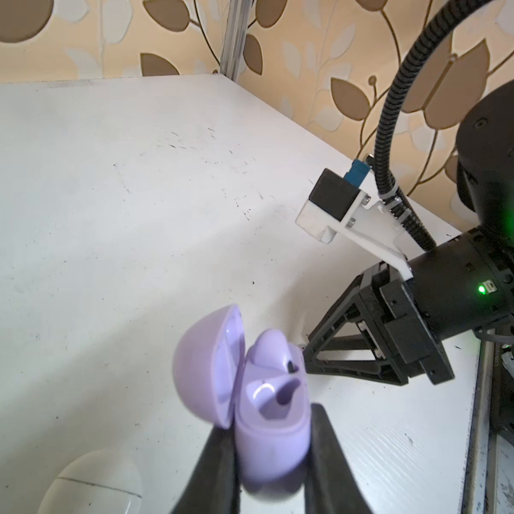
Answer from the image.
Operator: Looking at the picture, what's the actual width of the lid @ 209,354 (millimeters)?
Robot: I'd say 20 mm.
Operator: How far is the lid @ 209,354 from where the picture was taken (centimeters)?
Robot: Roughly 7.9 cm.
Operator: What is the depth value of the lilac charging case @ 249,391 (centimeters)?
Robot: Maybe 8.0 cm.
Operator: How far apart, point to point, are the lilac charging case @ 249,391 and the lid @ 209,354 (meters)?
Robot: Roughly 0.015 m.
